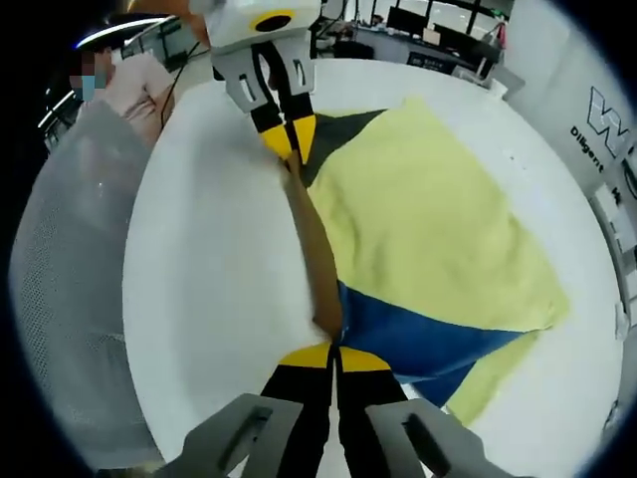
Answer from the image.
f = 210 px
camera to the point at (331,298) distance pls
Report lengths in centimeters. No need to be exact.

The camera is 14 centimeters from the point at (331,298).

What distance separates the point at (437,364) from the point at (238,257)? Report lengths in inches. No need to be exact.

Straight line: 6 inches.

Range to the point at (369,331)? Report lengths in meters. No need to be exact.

It's roughly 0.12 meters from the lens.

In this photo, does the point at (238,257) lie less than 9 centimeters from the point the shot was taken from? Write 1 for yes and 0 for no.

0

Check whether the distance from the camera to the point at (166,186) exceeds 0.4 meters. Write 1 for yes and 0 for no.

0

